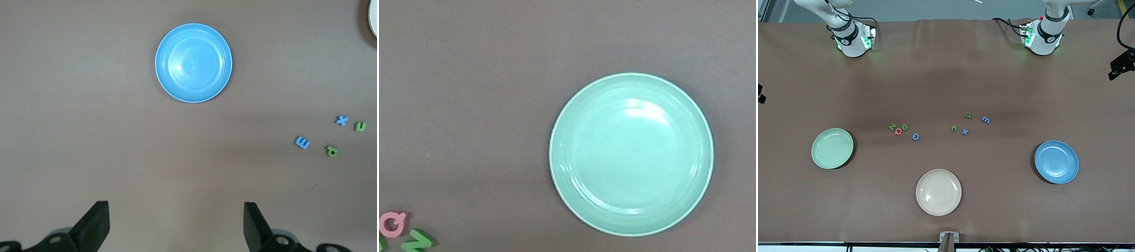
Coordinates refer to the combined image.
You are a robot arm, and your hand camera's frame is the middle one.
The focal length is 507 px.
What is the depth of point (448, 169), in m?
0.636
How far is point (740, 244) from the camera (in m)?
0.642
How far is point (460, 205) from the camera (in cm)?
63.9
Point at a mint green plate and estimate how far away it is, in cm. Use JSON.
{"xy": [630, 153], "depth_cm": 63.2}
